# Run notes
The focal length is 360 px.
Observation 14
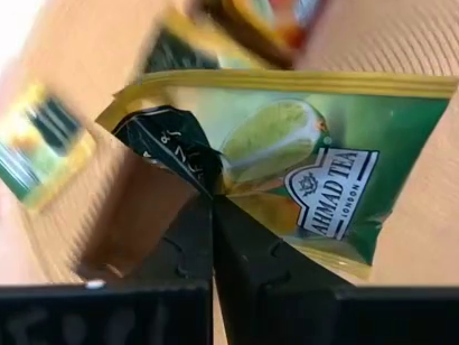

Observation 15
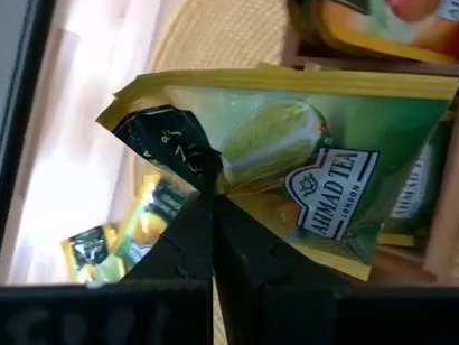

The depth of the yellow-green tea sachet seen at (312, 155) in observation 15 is 9 cm.
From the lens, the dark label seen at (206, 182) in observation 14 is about 11 cm away.
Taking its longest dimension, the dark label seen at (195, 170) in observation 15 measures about 3 cm.
